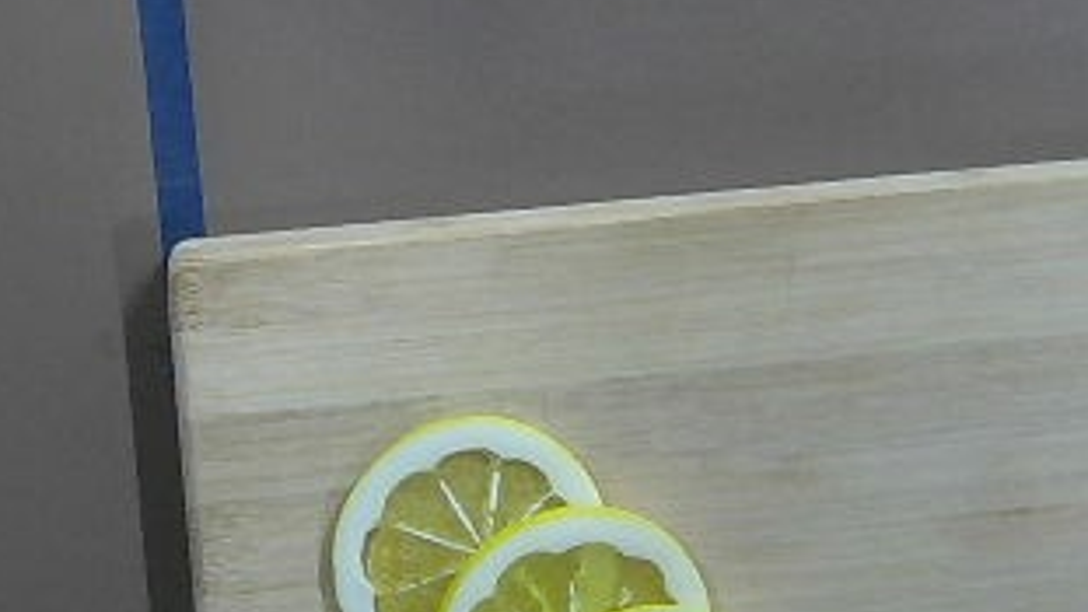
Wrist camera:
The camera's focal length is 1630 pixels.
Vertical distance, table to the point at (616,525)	2 cm
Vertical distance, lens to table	35 cm
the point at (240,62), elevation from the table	0 cm
